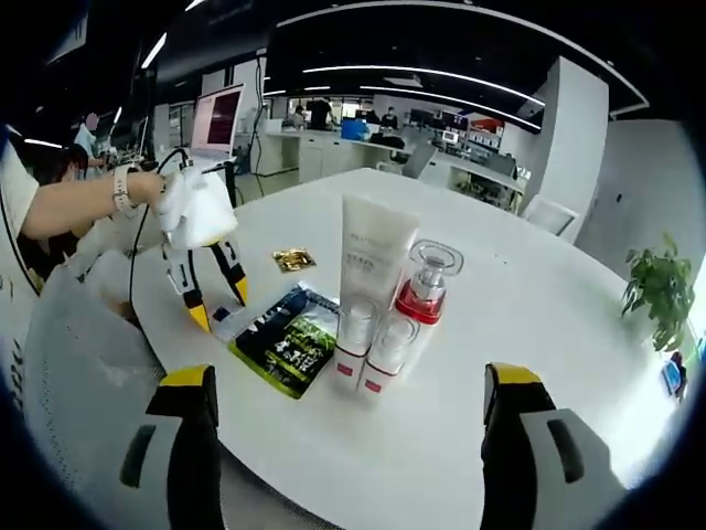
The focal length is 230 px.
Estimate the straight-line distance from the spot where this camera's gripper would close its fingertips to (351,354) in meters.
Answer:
0.057

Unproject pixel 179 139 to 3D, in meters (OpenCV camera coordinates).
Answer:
(-3.394, -2.520, 3.223)

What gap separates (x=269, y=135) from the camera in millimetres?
3041

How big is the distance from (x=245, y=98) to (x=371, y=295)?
445.9 cm

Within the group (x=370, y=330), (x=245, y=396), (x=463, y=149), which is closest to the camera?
(x=370, y=330)

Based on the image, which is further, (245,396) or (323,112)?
(323,112)

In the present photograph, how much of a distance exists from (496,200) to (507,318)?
10.362 ft

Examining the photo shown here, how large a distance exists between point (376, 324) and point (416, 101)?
565.8 cm

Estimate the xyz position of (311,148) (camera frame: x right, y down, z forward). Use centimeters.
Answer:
(-48.8, -150.8, 270.8)

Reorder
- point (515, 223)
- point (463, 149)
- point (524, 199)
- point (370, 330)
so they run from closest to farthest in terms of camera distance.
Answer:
1. point (370, 330)
2. point (515, 223)
3. point (524, 199)
4. point (463, 149)

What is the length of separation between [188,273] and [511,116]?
6088 mm

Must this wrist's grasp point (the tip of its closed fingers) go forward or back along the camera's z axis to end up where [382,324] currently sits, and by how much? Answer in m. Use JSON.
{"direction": "forward", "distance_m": 0.036}

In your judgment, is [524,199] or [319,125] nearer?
[524,199]

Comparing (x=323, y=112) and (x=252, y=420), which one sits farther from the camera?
(x=323, y=112)

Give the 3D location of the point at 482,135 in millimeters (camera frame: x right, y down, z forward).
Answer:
(2924, -2881, 3949)

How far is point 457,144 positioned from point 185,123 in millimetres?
5512

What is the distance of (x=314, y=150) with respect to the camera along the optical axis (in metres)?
2.692

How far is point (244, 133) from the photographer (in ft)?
10.578

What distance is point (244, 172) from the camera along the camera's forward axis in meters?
3.421

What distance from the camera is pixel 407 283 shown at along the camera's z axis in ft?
0.567

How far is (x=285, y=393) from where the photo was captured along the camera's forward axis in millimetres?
216

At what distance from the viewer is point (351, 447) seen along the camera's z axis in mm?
175

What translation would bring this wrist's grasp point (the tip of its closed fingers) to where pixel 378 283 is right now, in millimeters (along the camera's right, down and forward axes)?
(11, -42, 51)

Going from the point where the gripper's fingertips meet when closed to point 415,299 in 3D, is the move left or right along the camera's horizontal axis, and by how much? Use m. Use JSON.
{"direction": "right", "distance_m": 0.037}

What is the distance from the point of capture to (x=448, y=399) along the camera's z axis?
222 mm

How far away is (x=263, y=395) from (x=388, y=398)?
0.446ft

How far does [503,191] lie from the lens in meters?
2.608
